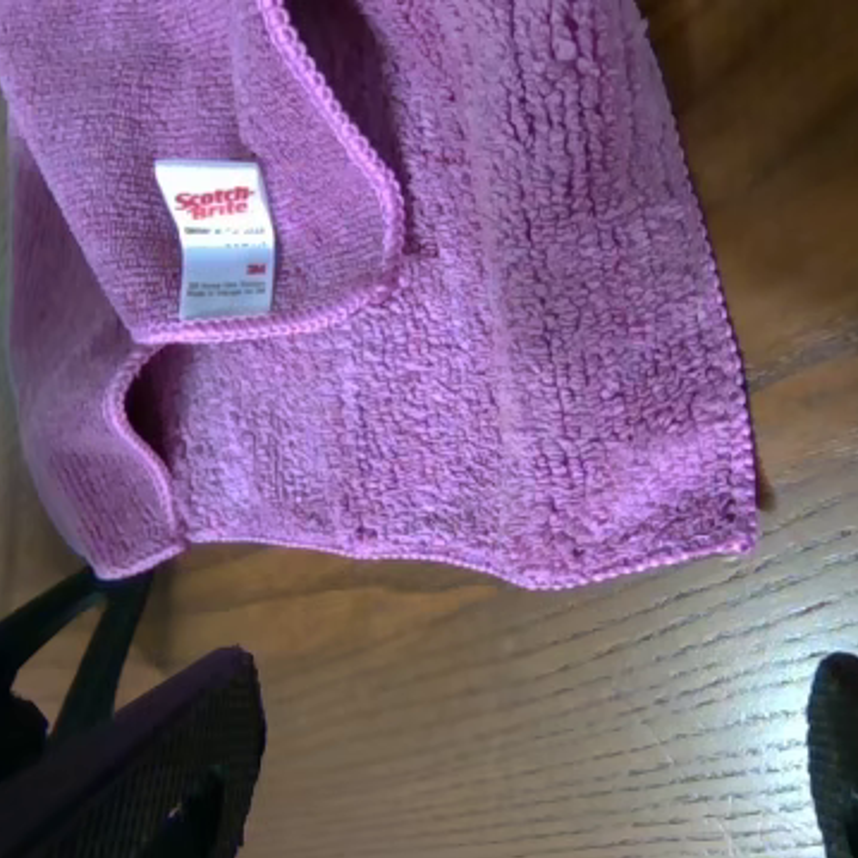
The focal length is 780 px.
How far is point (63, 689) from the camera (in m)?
0.30
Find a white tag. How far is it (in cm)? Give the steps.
Location: (213, 190)
Edges: (207, 160), (234, 315)
Span in pixels = √((234 − 207)² + (315 − 160)²) = 157 px
Physical span ≈ 3.3 cm
Depth = focal length × physical span ÷ span in pixels = 780 × 3.3 ÷ 157 = 16.4 cm
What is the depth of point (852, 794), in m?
0.08
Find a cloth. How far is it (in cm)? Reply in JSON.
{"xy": [474, 407], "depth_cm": 16.3}
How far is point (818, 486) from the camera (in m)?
0.13
